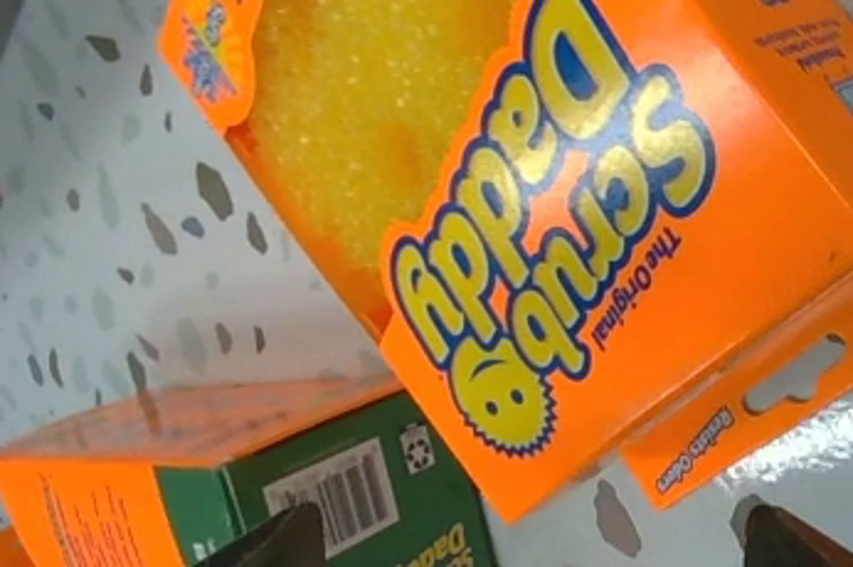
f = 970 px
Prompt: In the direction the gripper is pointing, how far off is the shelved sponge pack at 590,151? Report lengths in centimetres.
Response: 4.7

